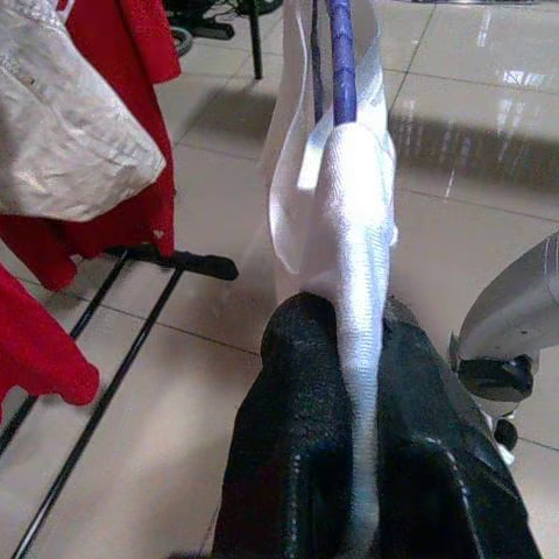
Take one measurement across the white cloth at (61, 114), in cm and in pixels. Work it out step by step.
Actual size ≈ 23.1 cm
Endpoints: (56, 217), (66, 30)
Size in pixels = √((66 - 56)² + (217 - 30)²) = 187 px
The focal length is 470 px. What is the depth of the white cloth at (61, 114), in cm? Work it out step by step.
Depth = focal length × actual size / size in pixels = 470 × 23.1 / 187 = 58.1 cm
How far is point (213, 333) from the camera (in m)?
0.923
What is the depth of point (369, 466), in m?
0.063
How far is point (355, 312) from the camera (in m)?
0.066
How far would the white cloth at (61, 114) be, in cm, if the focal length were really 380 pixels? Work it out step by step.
Depth = focal length × actual size / size in pixels = 380 × 23.1 / 187 = 46.9 cm
